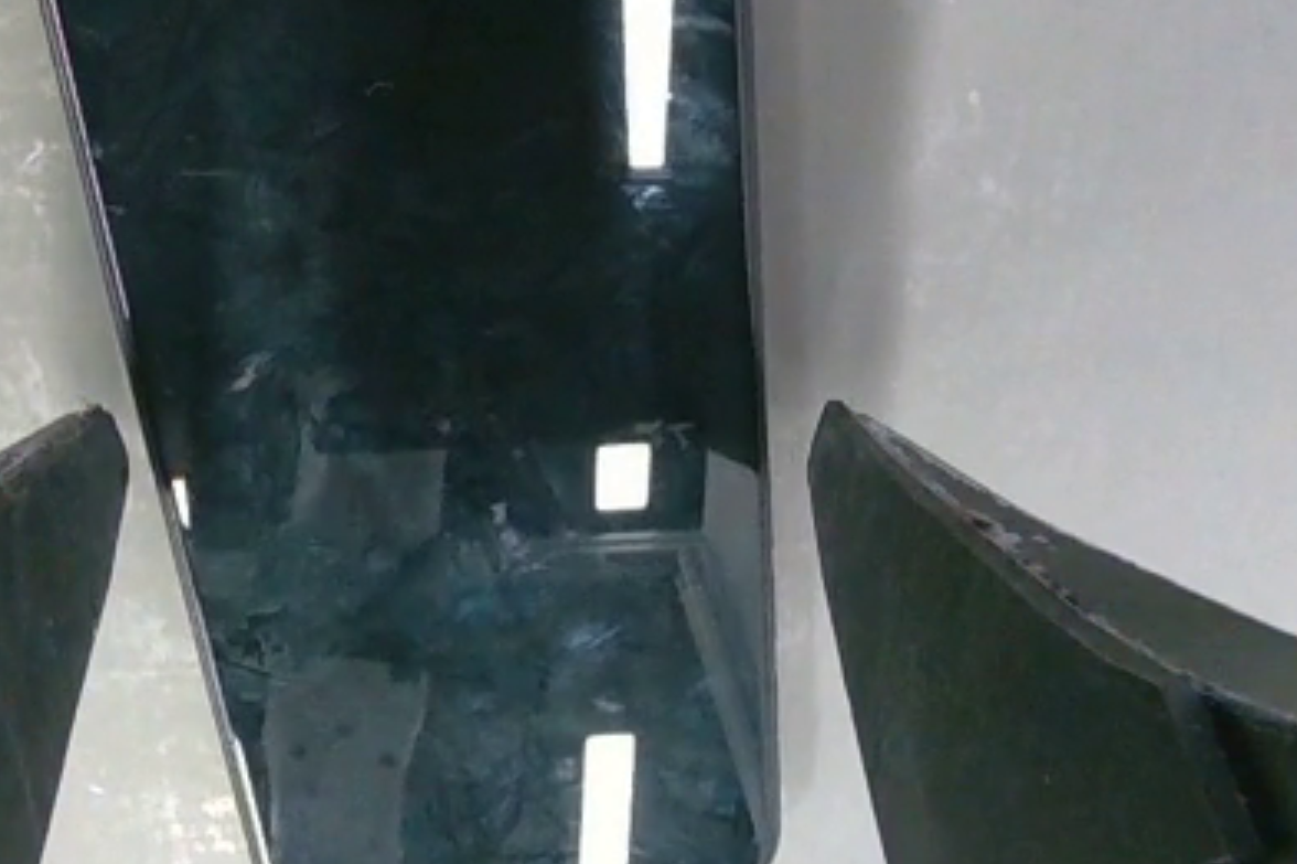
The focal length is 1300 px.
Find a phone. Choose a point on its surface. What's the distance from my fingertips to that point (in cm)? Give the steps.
Where the fingertips would meet: at (466, 442), depth ~ 14.9 cm
Phone: at (408, 104), depth ~ 13.6 cm
Ahead = object depth - fingertip depth = 13.6 - 14.9 = -1.3 cm
Right of the fingertips ~ -0.6 cm
Down from the fingertips ~ -3.7 cm
Distance = sqrt(ahead**2 + right**2 + down**2) = sqrt((-1.3)**2 + (-0.6)**2 + (-3.7)**2) = 4.0 cm
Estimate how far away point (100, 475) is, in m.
0.14
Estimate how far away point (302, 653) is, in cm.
16.4
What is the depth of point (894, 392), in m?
0.16
